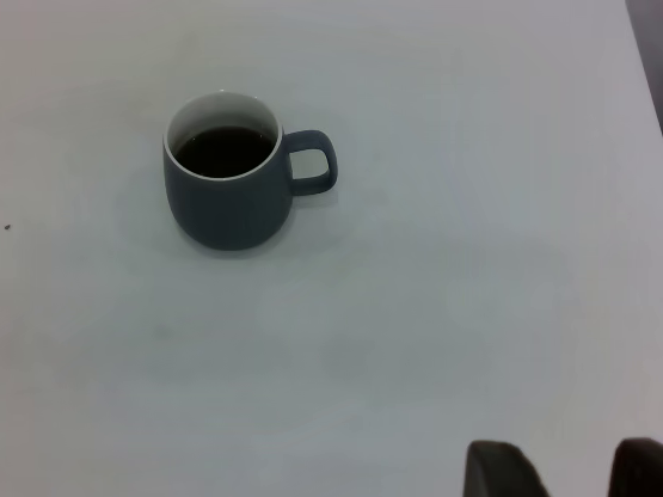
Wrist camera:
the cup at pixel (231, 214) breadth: 10.5 centimetres
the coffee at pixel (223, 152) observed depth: 54.3 centimetres
